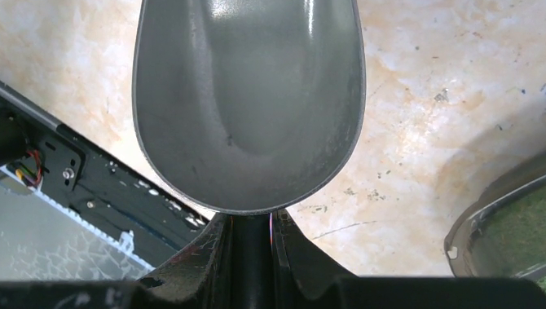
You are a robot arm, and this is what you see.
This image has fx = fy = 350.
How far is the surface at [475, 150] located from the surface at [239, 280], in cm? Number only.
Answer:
29.4
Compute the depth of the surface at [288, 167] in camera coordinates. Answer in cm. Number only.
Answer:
13.8
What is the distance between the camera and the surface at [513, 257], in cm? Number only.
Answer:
24.9
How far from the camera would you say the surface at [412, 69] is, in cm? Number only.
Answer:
31.1
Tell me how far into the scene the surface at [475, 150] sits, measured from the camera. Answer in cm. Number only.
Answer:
32.5
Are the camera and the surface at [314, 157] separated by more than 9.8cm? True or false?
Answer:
true
